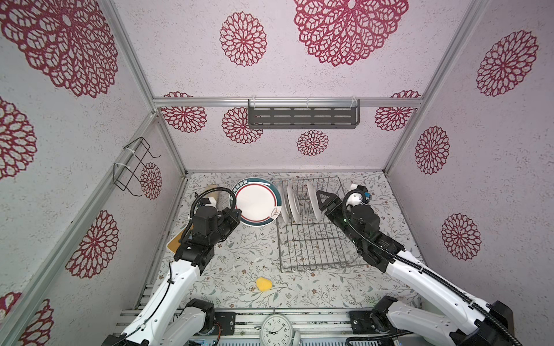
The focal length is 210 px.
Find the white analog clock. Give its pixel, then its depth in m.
(276, 329), 0.709 m
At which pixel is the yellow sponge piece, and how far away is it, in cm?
(264, 284), 82.8 cm
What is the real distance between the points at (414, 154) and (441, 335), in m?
0.813
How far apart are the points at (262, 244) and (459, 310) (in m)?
0.677
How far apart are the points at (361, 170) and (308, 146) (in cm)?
36.5
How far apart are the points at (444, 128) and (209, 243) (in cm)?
98.7
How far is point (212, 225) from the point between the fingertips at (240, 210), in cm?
20.4
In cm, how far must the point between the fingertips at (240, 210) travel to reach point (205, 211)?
20.5
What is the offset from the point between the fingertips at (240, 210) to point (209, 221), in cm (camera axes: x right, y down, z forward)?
-5.1, 1.2, -20.7
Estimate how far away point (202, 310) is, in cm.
64.1
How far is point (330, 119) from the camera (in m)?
0.951
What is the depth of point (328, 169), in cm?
127.1
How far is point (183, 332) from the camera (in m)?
0.553
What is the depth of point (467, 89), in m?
0.760
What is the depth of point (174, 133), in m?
1.075
